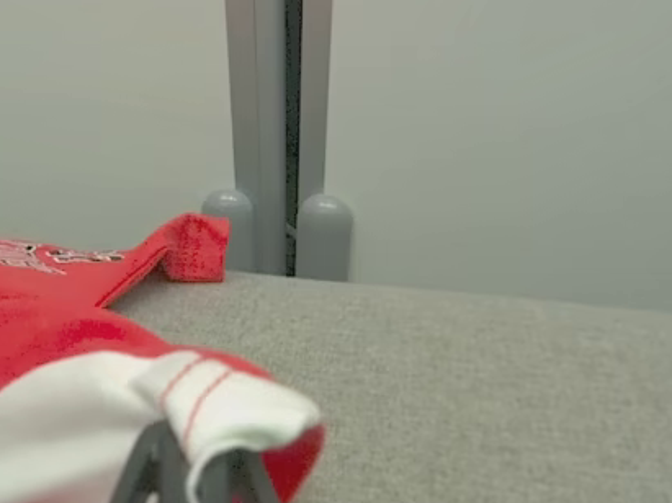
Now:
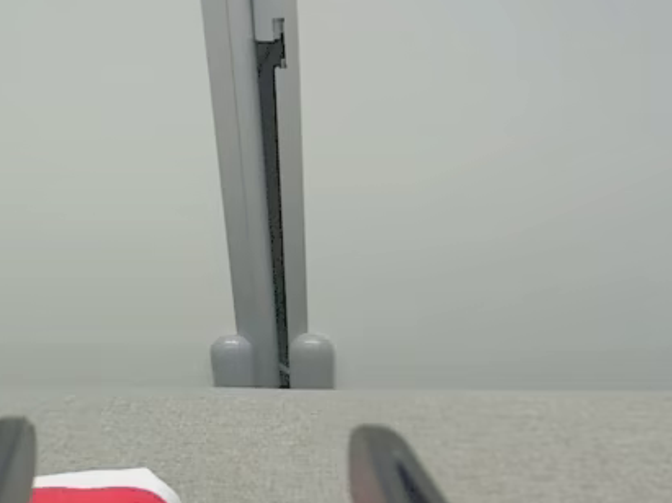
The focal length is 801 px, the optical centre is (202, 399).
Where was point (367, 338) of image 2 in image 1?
[393, 205]
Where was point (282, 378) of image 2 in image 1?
[287, 242]
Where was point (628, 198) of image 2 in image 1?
out of view
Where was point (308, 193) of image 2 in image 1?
[336, 3]
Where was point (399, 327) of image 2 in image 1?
[436, 193]
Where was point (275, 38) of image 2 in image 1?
out of view
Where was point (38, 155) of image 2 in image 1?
out of view
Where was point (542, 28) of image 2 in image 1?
out of view
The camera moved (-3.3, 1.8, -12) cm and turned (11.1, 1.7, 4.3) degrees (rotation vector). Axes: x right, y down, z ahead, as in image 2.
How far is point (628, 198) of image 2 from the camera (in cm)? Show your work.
In image 1: out of view, so can't triangulate
Depth by eye ≈ 58.0 cm
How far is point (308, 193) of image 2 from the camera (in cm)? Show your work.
In image 1: (336, 3)
Lens distortion: small
Corrected for the turn = (336, 3) rotated by (-11.1, -1.7, -4.3) degrees = (281, 175)
Shift in x = 281 - 308 = -27 px
Pixels from centre = 281 - 202 = 79 px
Depth = (focal length * move right - pixels from centre * move ahead) / shift = (801 * (-3.3) - 79 * (-12)) / (-27) = (-2643.3 - (-948)) / (-27) = -1695.3 / (-27) = 62.8 cm
